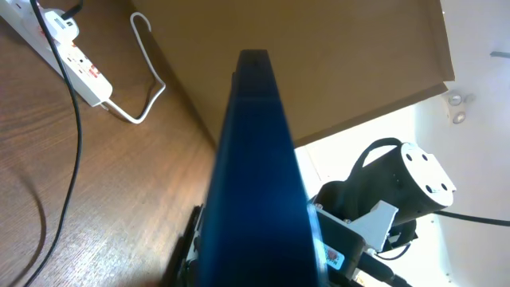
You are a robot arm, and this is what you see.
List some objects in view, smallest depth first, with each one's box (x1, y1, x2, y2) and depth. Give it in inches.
1. white power strip: [0, 0, 112, 107], 17.5 in
2. brown cardboard box: [132, 0, 454, 145], 32.0 in

